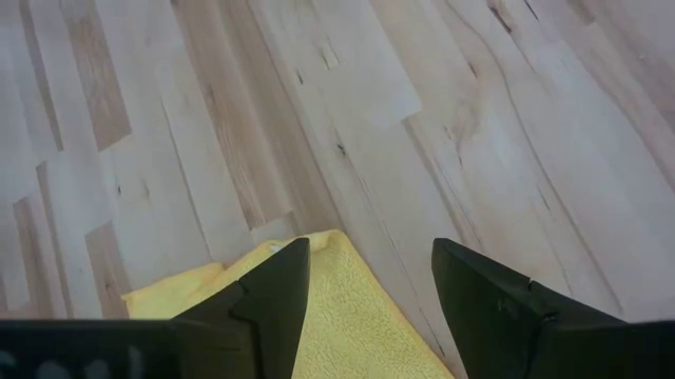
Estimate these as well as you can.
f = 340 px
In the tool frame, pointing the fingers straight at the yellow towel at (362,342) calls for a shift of 0.007 m to the right and 0.140 m down.
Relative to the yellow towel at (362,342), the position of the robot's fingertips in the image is higher.
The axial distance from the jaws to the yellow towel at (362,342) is 0.104 m.
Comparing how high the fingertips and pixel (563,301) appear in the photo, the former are higher.
